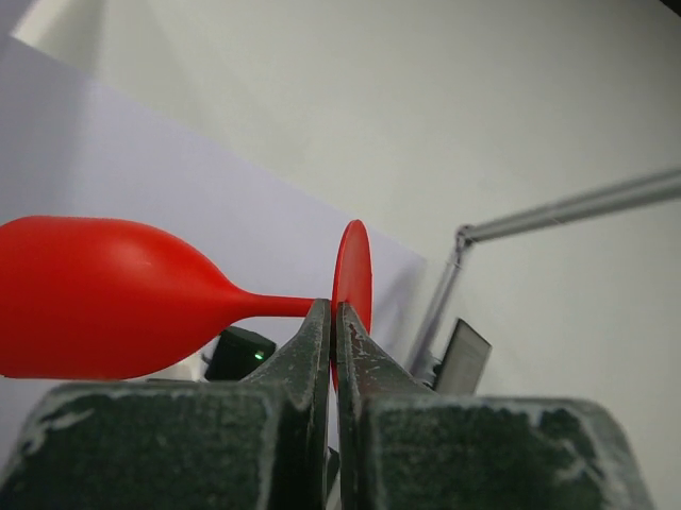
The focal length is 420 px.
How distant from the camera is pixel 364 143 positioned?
105.7 cm

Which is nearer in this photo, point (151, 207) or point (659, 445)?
point (151, 207)

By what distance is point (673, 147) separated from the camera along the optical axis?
1.363m

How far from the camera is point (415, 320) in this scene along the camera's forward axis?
102.5 centimetres

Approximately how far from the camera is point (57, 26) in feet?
2.898

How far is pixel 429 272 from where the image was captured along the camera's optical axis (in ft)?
3.465

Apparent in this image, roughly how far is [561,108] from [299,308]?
1.360 metres

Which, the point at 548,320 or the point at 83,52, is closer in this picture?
the point at 83,52

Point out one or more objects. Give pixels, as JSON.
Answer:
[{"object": "red wine glass", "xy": [117, 296]}]

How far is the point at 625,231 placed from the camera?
50.50 inches

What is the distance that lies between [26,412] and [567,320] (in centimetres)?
131.0

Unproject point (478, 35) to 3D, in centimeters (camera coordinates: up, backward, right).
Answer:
(64.5, -119.4, 40.2)

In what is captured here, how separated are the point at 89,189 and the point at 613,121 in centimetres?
147.8

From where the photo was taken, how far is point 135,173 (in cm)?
86.4

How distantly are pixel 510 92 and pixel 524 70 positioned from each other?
9.5 cm

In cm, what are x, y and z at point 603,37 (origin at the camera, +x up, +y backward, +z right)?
(71.3, -133.1, 85.6)

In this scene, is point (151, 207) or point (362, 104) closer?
point (151, 207)

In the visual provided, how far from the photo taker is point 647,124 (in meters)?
1.343
